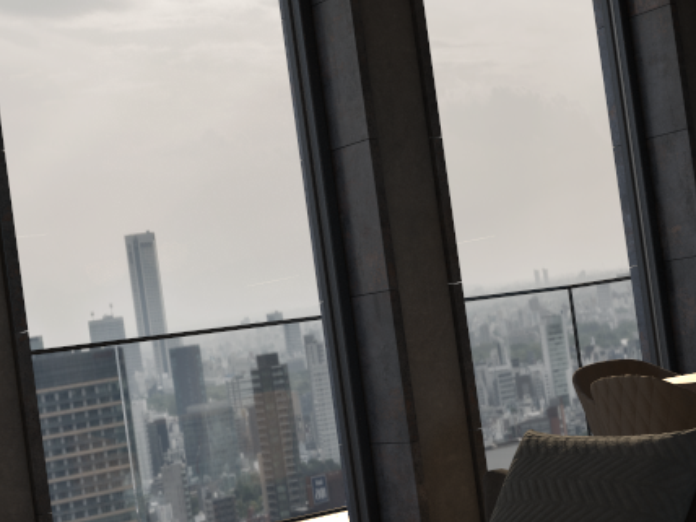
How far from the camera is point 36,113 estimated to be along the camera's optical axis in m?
5.16

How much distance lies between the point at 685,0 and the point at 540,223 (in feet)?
4.46

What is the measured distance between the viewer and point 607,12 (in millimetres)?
7026

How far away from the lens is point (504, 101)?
6547 millimetres

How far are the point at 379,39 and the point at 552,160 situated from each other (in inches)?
50.0

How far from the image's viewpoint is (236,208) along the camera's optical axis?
5613 millimetres

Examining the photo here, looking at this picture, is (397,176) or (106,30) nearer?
(106,30)

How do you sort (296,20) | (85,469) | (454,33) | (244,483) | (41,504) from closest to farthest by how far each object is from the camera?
(41,504) < (85,469) < (244,483) < (296,20) < (454,33)

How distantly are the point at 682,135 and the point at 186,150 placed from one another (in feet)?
8.46

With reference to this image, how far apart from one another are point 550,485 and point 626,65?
442 cm

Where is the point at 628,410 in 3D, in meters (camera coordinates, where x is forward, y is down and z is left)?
(3.97, 0.41, -0.78)

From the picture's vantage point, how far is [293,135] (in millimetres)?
5822

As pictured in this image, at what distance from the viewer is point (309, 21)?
5.89 metres

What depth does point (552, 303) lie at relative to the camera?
657 centimetres

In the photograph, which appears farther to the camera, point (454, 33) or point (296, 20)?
point (454, 33)

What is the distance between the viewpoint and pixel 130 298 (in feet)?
17.4

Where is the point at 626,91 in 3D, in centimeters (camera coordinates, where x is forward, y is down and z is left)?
(702, -82, -135)

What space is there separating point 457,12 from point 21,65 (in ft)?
7.02

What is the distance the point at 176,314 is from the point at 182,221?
1.17 feet

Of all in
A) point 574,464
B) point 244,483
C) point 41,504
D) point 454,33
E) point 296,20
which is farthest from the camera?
point 454,33

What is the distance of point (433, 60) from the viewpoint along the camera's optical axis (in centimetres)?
632

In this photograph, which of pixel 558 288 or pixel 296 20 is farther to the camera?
pixel 558 288

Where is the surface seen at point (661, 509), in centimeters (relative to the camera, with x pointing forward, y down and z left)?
(272, 47, -59)
